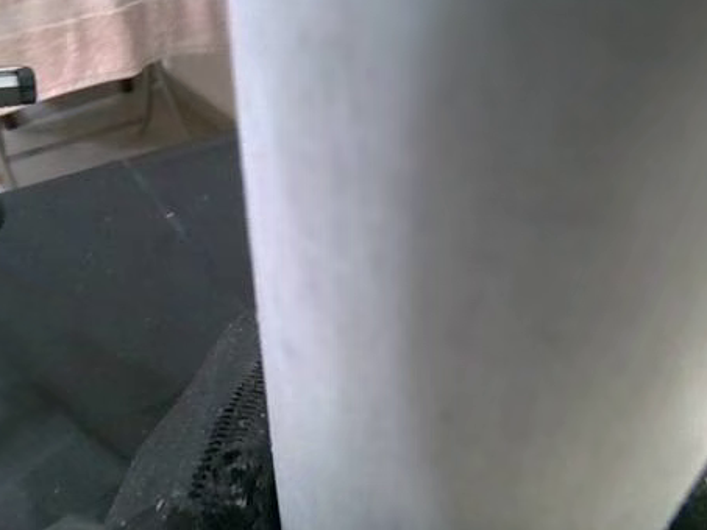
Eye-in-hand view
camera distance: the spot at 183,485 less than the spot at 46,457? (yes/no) Yes.
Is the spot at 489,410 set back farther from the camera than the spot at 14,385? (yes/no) No.
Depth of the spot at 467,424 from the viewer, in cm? Maybe 5.6 cm.
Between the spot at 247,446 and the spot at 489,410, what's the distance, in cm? That's roughly 2.6 cm.
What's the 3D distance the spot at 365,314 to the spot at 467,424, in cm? Approximately 1.4 cm.
